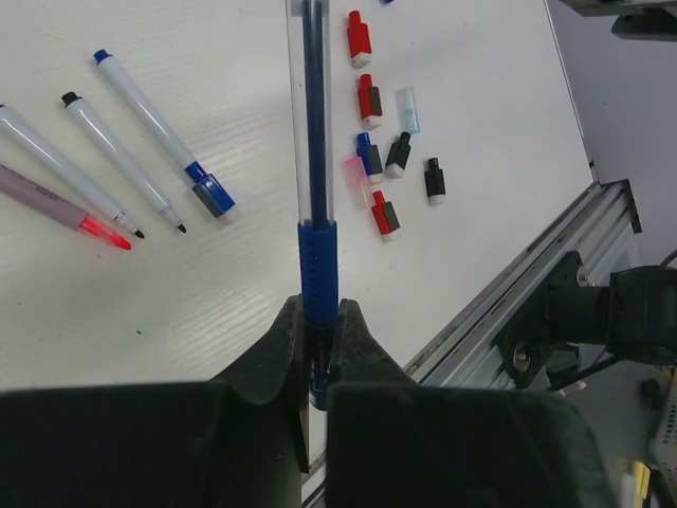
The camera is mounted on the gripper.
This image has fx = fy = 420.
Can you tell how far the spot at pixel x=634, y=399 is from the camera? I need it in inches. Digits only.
23.9
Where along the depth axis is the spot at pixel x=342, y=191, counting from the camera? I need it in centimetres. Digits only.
30.9
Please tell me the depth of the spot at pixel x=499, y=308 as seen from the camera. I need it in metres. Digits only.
0.421
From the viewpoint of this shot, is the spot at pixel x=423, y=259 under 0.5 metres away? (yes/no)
Yes
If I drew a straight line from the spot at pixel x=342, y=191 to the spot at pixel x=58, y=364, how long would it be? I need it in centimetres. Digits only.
20.4
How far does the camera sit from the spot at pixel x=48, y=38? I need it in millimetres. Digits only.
203
